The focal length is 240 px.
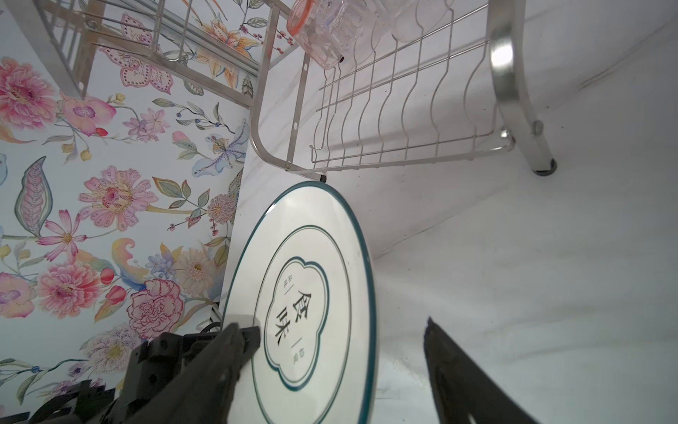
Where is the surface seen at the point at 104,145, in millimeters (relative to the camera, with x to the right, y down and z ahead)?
(-562, -129, 592)

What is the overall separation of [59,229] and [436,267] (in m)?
0.797

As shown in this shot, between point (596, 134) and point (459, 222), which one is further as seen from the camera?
point (459, 222)

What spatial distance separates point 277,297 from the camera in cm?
20.8

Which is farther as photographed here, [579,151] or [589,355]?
[579,151]

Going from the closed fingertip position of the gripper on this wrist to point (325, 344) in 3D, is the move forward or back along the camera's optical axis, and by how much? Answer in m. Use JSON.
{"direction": "forward", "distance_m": 0.057}

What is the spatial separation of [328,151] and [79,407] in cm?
42.9

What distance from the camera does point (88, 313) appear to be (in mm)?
587

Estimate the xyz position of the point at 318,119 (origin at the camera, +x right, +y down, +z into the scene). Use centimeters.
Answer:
(-2.3, -15.7, 48.8)

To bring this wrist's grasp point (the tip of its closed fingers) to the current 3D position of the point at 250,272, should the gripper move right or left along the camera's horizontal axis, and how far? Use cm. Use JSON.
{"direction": "left", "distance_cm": 8.0}

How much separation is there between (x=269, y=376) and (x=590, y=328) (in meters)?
0.243

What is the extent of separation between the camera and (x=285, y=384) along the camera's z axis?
16.8 centimetres

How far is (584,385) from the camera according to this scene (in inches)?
6.84

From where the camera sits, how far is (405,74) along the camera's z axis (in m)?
0.330

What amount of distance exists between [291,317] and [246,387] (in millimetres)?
73

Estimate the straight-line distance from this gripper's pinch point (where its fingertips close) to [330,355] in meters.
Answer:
0.063

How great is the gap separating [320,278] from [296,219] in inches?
2.23

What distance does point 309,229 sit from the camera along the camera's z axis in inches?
7.47

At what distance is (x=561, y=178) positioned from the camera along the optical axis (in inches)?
7.88

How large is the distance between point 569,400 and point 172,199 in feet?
2.724

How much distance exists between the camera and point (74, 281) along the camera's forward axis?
0.567 m

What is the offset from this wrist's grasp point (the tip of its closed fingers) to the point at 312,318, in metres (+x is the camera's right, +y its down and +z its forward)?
(-0.011, 0.027, 0.073)

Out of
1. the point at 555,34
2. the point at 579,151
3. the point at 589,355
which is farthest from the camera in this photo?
the point at 555,34

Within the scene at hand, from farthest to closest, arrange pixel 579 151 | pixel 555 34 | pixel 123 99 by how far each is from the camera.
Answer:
pixel 123 99 > pixel 555 34 > pixel 579 151

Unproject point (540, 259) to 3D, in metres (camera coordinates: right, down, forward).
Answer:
(0.180, 0.047, 0.203)

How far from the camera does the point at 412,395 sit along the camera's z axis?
0.261 meters
